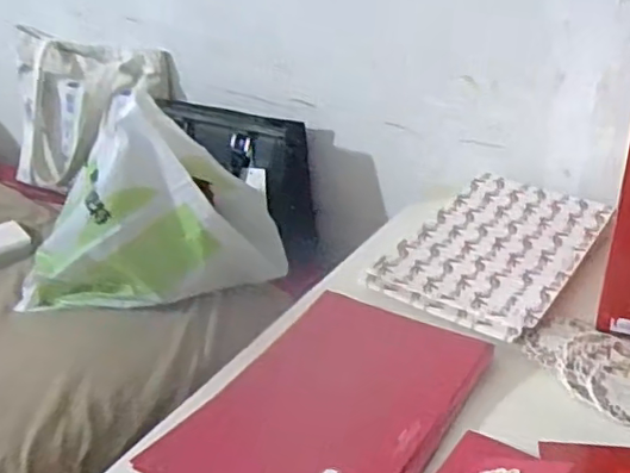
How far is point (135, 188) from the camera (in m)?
0.80
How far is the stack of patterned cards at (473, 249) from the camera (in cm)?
75.3
